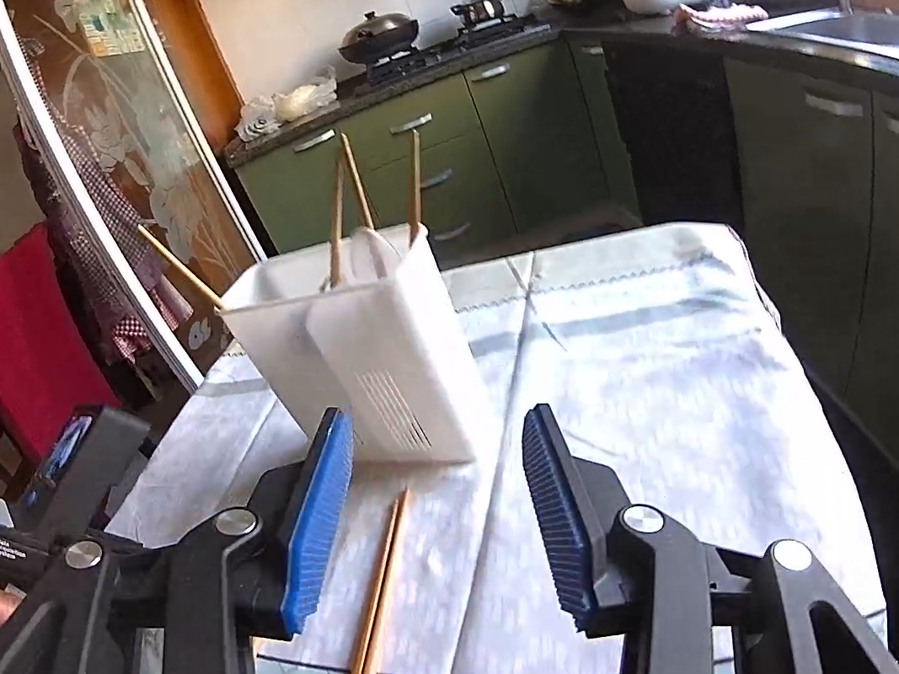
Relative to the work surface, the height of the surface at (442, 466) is 0.000 m.
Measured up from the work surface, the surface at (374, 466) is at 0.000 m.
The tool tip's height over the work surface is 0.180 m.
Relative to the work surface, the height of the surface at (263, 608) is 0.214 m.
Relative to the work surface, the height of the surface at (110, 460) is 0.157 m.
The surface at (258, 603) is 0.214 m above the work surface.
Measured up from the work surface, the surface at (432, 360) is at 0.097 m.
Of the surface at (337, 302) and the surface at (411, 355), the surface at (337, 302) is higher.
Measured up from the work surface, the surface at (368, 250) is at 0.148 m.
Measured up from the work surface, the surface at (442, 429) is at 0.038 m.
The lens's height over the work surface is 0.273 m.
